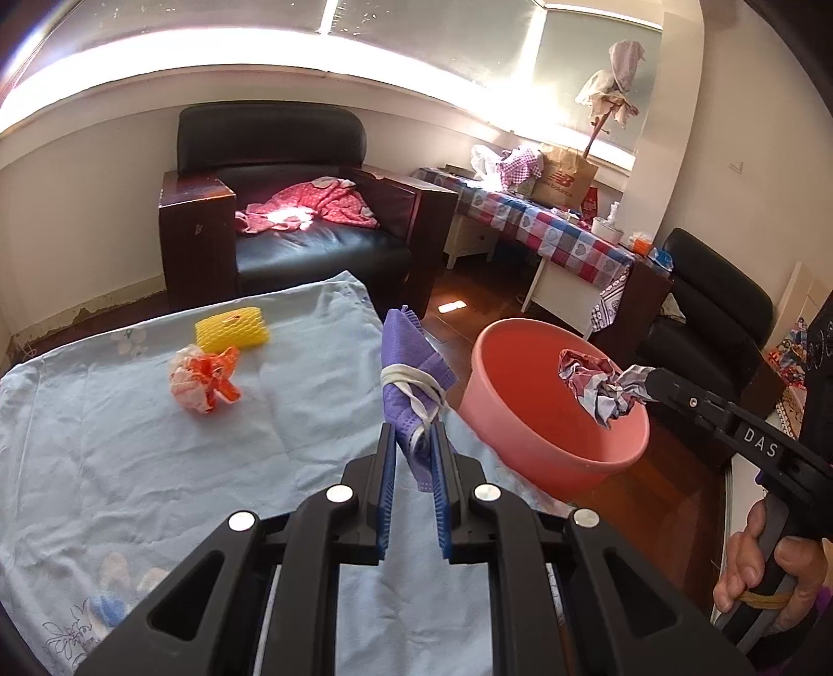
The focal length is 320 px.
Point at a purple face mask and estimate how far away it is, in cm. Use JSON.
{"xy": [417, 376], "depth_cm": 14.2}
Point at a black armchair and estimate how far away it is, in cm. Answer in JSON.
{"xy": [238, 151], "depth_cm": 85.7}
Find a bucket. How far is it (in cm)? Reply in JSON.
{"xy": [568, 456], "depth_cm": 22.7}
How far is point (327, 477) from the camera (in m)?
0.222
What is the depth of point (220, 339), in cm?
28.2
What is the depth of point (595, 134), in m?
1.351
